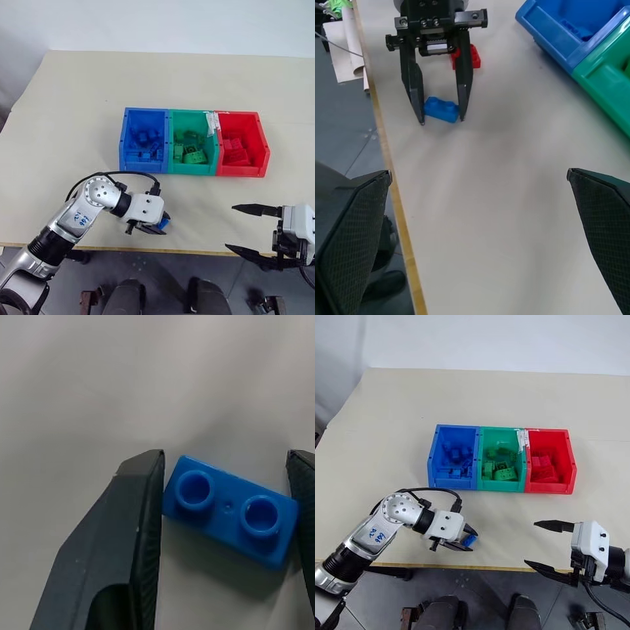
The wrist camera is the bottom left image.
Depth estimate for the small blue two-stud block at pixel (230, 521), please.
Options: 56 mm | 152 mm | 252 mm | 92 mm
92 mm
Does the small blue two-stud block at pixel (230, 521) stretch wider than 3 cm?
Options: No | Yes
No
